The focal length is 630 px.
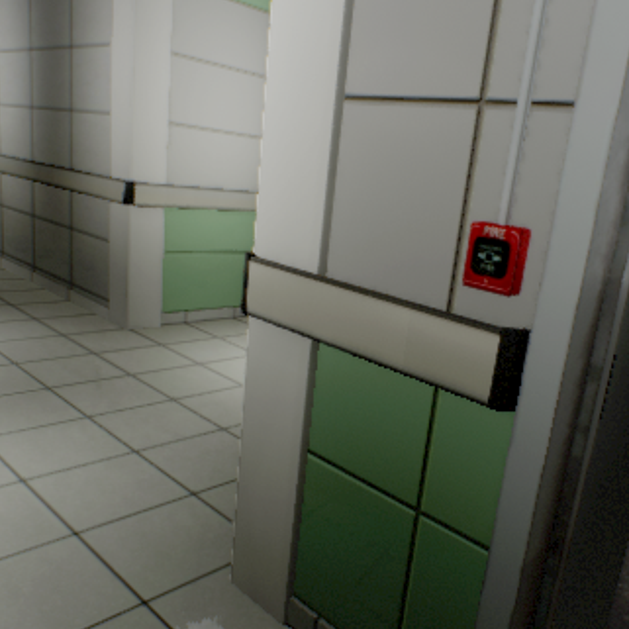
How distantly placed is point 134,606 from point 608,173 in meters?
1.89

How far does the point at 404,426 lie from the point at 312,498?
0.46 meters

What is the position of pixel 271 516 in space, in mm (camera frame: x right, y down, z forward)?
(-126, 645, 1996)

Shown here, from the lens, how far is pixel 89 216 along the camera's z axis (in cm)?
550

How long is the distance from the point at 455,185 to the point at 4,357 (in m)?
3.70

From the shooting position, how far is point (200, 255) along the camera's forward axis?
5499 millimetres

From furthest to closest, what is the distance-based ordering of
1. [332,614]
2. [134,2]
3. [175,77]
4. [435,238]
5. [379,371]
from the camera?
[175,77] → [134,2] → [332,614] → [379,371] → [435,238]

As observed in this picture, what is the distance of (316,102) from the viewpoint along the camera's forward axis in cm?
169

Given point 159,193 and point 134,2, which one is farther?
point 159,193

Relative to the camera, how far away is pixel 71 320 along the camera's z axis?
5283mm

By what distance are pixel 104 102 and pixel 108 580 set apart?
3977mm

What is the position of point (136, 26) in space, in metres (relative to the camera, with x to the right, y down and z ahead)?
(-1.22, -2.02, 4.68)

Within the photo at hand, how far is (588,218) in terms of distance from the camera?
1.17 m

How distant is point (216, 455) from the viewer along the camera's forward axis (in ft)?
10.3

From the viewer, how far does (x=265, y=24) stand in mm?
5404

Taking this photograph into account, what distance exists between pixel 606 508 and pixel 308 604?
955 millimetres

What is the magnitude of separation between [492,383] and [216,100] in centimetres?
450

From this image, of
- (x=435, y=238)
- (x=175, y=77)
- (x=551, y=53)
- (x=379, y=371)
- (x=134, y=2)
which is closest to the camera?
(x=551, y=53)

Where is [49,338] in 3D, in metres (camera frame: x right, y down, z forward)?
(-1.87, 0.18, 4.77)

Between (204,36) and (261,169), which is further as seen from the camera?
(204,36)

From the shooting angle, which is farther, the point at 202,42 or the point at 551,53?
the point at 202,42

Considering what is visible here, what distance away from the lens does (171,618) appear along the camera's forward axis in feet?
6.60

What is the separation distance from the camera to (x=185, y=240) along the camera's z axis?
5.36m
